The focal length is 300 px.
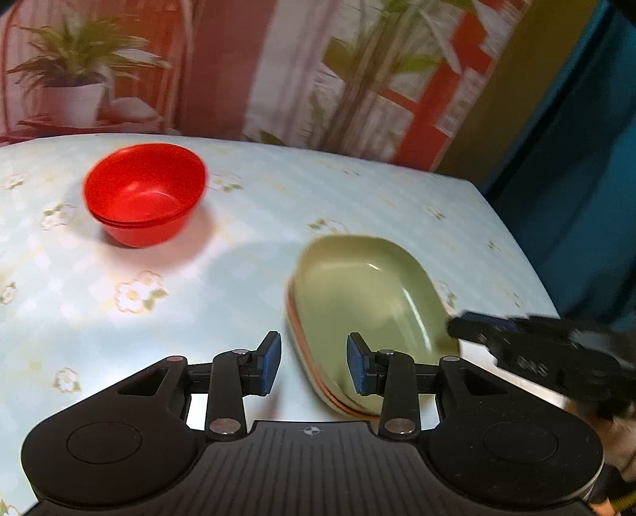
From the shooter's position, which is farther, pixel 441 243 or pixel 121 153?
pixel 441 243

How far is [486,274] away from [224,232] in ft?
1.186

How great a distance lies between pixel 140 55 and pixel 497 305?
65.6 centimetres

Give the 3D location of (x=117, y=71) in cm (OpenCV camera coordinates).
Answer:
(-31.9, -32.3, 32.6)

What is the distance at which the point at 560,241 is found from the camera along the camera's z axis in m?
0.406

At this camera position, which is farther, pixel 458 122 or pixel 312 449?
pixel 458 122

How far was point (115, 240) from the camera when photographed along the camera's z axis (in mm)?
245

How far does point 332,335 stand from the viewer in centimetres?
24.0

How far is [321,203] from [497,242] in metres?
0.340

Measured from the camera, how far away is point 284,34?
35.0 centimetres

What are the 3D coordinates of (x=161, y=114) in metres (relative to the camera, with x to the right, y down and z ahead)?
(-0.263, -0.270, 0.422)

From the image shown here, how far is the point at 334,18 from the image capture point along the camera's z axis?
0.334m

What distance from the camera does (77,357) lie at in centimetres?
17.0

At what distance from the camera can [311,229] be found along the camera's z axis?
33.4 cm

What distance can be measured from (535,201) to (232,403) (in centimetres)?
66.2

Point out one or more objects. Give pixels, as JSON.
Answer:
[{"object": "teal curtain", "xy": [575, 159]}]

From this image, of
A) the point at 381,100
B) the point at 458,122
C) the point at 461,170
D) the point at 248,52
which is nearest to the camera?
the point at 248,52

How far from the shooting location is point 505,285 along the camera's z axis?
1.272 feet
